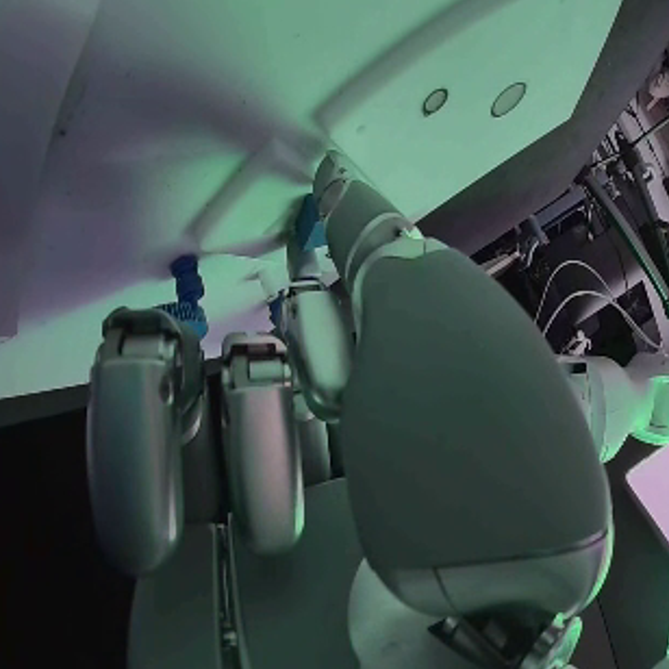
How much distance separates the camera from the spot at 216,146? The camera is 8.5 centimeters from the spot at 216,146.
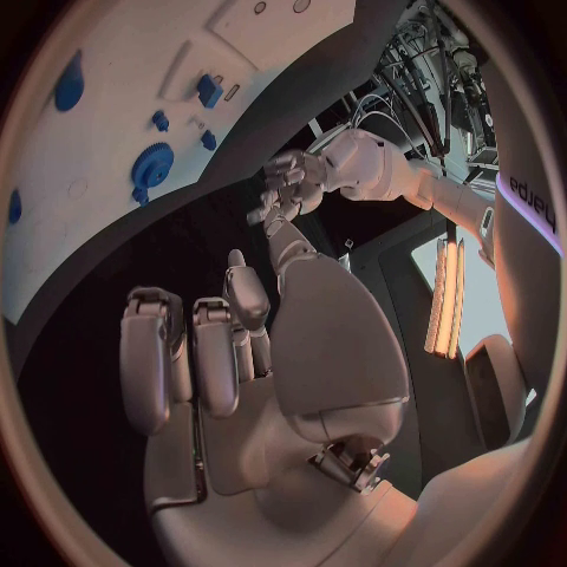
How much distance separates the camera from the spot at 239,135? The camera is 27.3 centimeters from the spot at 239,135.
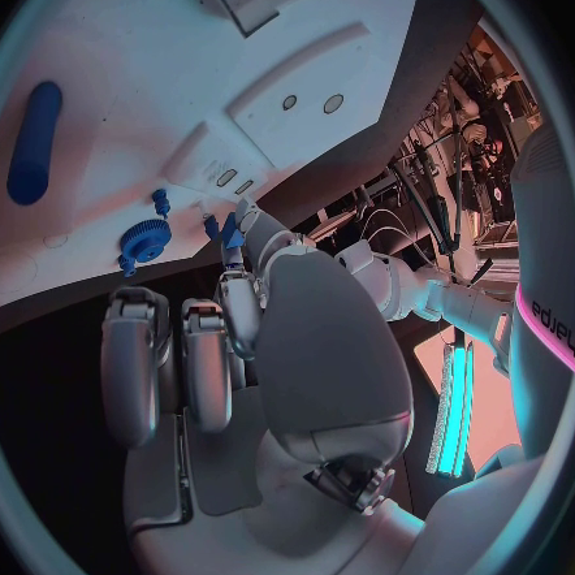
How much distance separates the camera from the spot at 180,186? The camera is 13.2 centimeters from the spot at 180,186.
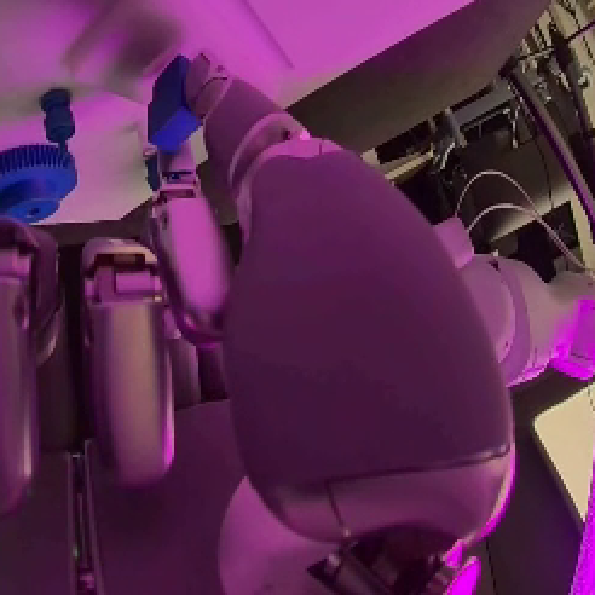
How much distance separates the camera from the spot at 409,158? The camera is 150.1 centimeters from the spot at 409,158.
